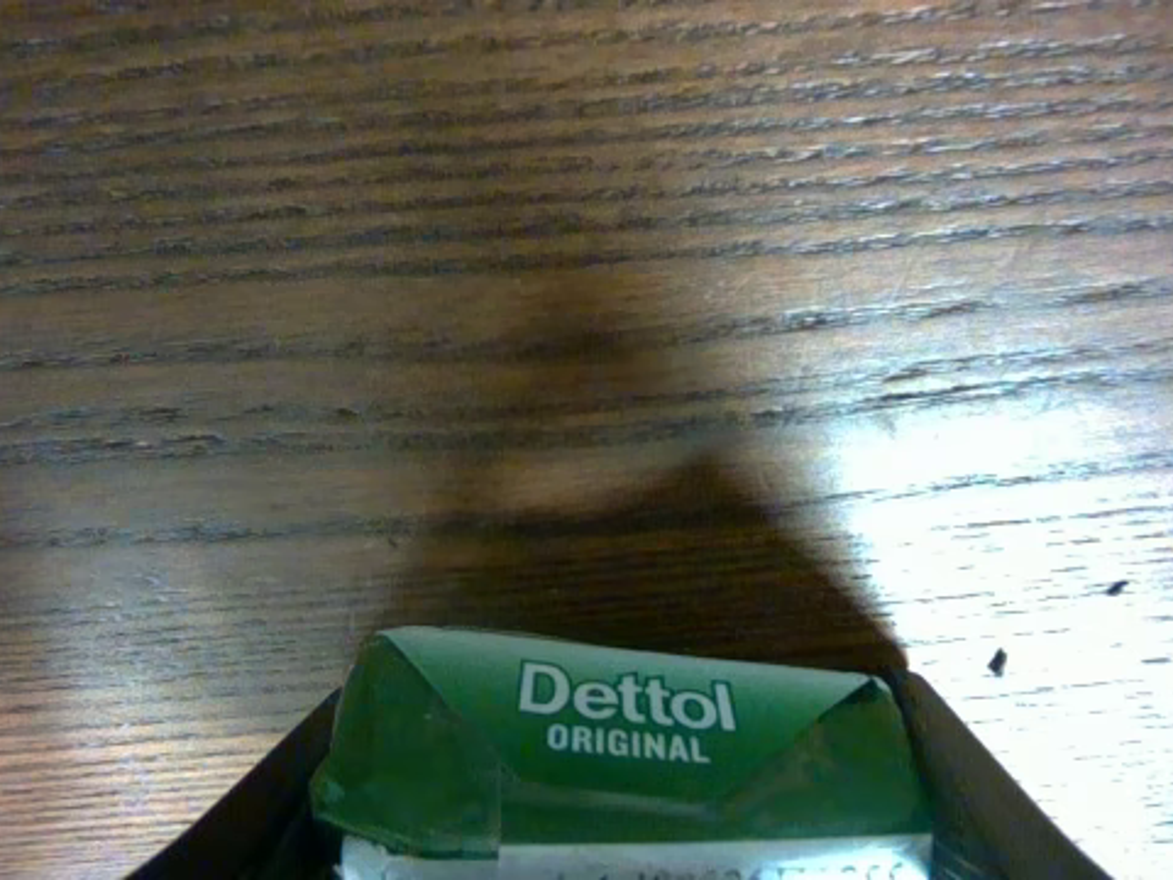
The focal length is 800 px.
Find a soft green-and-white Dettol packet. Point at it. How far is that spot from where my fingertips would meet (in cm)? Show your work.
Where the fingertips would meet: pixel (570, 728), depth ≈ 9.5 cm
Soft green-and-white Dettol packet: pixel (543, 759), depth ≈ 6.9 cm
Forward = object depth − fingertip depth = 6.9 − 9.5 = -2.6 cm
Right of the fingertips ≈ -0.2 cm
Down from the fingertips ≈ -0.7 cm
Total distance = √(forward² + right² + down²) = √((-2.6)² + (-0.2)² + (-0.7)²) = 2.7 cm
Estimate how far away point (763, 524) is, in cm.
8.7
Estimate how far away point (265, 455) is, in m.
0.08
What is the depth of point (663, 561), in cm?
8.9
